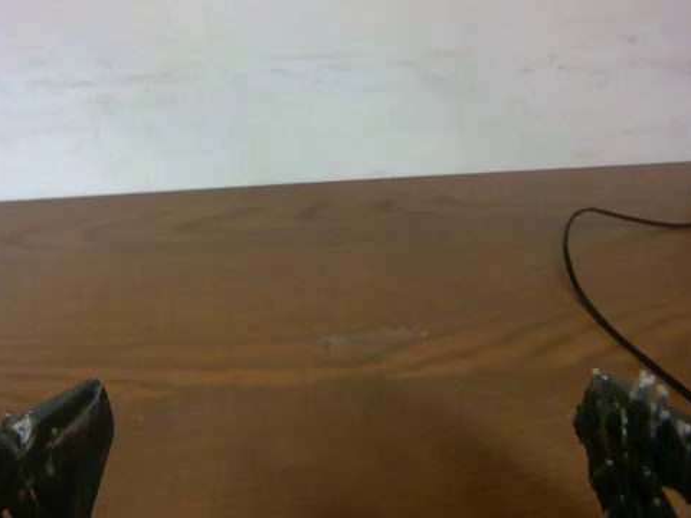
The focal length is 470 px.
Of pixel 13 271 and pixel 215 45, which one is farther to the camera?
pixel 215 45

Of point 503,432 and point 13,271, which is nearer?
point 503,432

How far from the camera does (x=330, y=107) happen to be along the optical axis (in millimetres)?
572

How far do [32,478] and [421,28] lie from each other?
1.869ft

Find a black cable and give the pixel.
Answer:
(595, 314)

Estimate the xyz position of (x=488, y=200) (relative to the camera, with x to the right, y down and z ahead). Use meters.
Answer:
(0.170, -0.070, 0.561)

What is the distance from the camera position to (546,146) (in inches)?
24.55

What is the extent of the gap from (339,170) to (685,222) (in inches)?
15.63

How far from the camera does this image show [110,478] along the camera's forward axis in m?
0.265

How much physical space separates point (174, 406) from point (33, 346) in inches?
5.69

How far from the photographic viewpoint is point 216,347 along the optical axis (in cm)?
35.6

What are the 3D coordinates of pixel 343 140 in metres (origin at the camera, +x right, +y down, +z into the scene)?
(-0.003, -0.151, 0.595)

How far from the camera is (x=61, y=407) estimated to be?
3.11 inches

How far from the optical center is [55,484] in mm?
79

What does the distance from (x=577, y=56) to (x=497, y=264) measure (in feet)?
1.022

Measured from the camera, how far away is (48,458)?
7.4 centimetres

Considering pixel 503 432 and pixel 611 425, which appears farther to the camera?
pixel 503 432

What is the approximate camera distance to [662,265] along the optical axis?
436 mm
